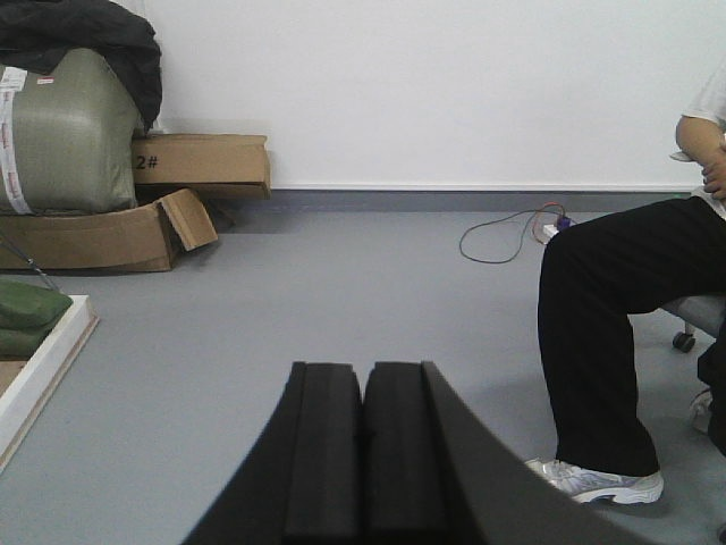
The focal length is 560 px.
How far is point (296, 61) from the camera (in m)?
2.196
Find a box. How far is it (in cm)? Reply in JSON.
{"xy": [220, 165], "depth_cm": 209.9}
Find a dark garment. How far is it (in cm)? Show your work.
Position in the image: (616, 266)
Endpoints: (631, 210), (631, 475)
Size in pixels = 475 − 210 = 265 px
Physical size ≈ 52.5 cm
Depth = focal length × physical size / size in pixels = 560 × 52.5 / 265 = 110.9 cm
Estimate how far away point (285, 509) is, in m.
0.079
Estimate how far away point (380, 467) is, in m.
0.091
